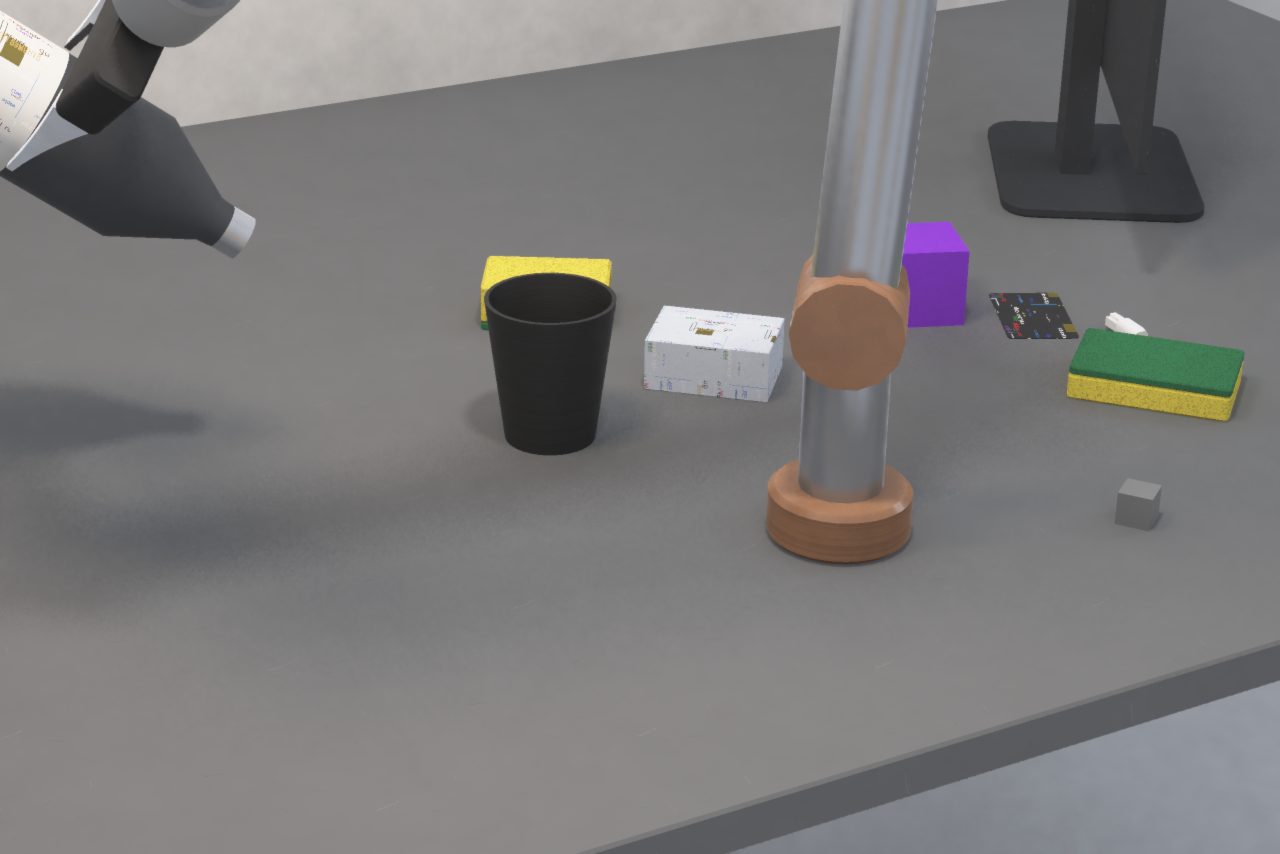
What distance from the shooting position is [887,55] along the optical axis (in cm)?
148.1

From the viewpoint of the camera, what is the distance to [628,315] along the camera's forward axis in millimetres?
1955

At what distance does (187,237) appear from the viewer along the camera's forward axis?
1642 millimetres

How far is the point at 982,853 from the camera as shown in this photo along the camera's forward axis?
2586 mm

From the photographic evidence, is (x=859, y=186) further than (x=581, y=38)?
No

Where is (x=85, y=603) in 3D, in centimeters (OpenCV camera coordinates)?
(-33.4, 10.6, 155.2)

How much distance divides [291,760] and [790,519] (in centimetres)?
37.2

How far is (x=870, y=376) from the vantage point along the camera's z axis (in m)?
1.558

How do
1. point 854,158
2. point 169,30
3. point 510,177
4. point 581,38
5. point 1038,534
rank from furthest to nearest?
point 581,38, point 510,177, point 1038,534, point 854,158, point 169,30

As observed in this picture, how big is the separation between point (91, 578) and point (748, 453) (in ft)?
1.475

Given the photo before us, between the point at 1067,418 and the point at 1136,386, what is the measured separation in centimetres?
5.5

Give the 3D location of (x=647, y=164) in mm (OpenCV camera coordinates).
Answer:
(7, -229, 2252)

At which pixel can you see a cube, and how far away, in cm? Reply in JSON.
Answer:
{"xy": [1138, 504], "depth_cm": 165.3}

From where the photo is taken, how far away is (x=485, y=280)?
6.296 feet

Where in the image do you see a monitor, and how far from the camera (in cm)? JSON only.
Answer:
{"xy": [1101, 160], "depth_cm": 225.2}

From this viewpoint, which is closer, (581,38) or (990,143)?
(990,143)

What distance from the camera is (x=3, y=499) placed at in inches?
65.75

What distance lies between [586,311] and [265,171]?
55.9 centimetres

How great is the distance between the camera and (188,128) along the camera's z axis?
2.315 metres
